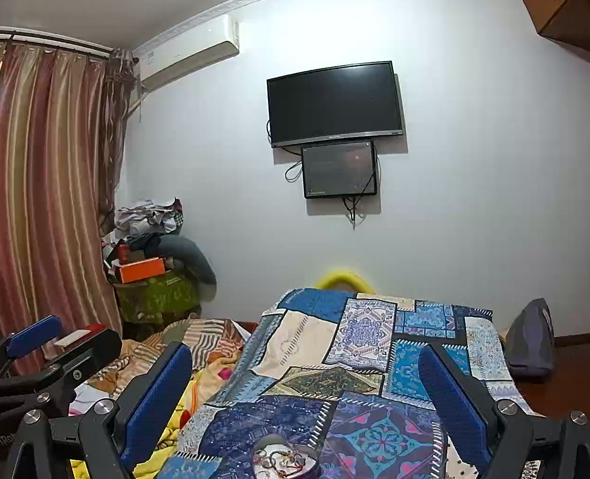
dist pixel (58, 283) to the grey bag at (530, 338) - 281cm.
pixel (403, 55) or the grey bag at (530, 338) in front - The grey bag at (530, 338).
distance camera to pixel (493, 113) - 121cm.
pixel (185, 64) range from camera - 173cm.
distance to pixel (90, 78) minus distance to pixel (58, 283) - 23cm.
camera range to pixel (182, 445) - 42cm.
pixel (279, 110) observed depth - 155cm.
